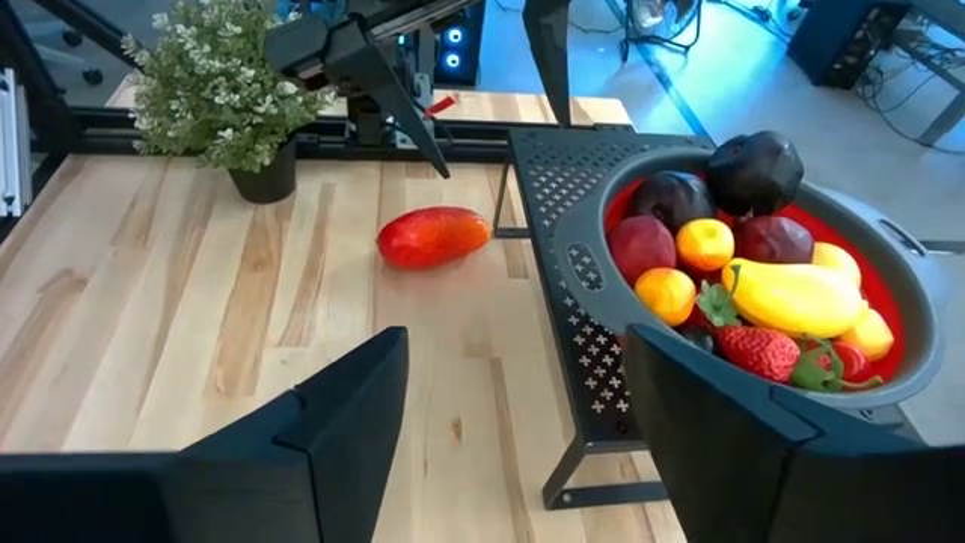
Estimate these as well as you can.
Operator: Estimate the straight-line distance from the gripper tips to the red fruit at column 441, row 233. Give it in millimetres. Digits only.
Robot: 404
Operator: To aim at the dark fruit at column 756, row 168, where should the TCP go, across and up or down? Give it in millimetres. Digits only. Positive means right and down.
Robot: (161, -7)
Operator: The dark fruit at column 756, row 168: how far in front of the fingers, along the direction the hand points? Give it in millimetres. Digits only.
Robot: 209
